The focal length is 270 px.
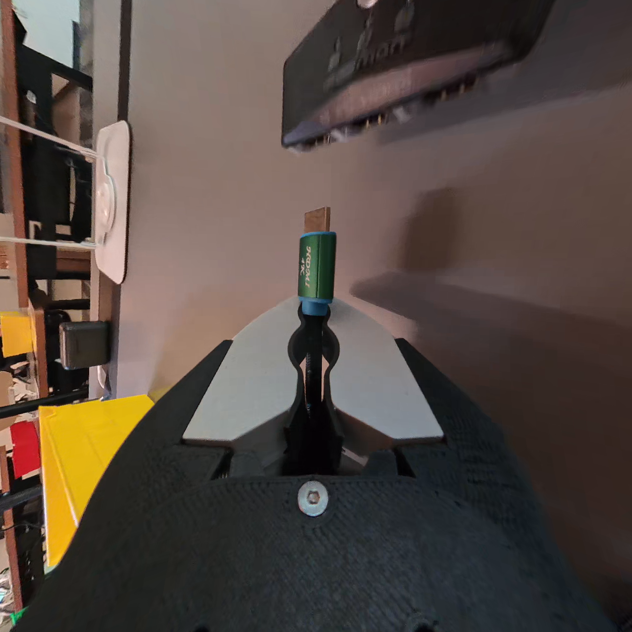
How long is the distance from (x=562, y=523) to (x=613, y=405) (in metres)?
0.049

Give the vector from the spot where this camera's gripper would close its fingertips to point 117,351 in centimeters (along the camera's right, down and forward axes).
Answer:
(-33.7, 6.9, 30.6)

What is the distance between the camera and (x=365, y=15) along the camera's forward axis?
0.085 meters

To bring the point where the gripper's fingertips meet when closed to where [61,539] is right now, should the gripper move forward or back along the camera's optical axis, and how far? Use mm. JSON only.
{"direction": "forward", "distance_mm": 184}

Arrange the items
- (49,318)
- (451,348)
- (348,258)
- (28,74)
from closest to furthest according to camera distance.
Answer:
(451,348)
(348,258)
(28,74)
(49,318)

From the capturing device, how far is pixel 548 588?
40 millimetres

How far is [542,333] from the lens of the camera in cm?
10.0

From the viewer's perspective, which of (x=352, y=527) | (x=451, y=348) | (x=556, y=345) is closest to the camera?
(x=352, y=527)

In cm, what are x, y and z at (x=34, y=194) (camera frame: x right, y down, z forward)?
(-133.1, -57.5, 125.4)

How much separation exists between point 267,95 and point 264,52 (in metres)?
0.030

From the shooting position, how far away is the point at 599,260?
0.090 m

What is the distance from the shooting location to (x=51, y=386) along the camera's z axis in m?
1.462

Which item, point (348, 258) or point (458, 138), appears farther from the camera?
point (348, 258)

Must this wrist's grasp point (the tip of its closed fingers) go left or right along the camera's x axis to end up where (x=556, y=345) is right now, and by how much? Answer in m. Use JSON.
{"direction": "right", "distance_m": 0.089}

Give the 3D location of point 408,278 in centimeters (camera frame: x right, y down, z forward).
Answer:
(4.5, -1.8, 13.1)

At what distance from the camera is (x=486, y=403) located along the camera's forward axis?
113mm

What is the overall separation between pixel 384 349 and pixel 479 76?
0.079m

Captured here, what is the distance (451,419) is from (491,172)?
0.328 ft

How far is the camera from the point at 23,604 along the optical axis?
1.728 meters

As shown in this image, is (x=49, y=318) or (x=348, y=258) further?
(x=49, y=318)

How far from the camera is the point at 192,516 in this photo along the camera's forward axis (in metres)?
0.047

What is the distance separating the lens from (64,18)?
9.552ft

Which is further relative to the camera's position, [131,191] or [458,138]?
[131,191]

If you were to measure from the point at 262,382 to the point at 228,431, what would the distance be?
0.055 feet

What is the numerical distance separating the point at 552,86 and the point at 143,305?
419 mm

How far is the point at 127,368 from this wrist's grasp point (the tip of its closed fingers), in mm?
416

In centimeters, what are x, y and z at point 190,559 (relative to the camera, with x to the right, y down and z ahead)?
(-2.0, 3.9, 4.2)
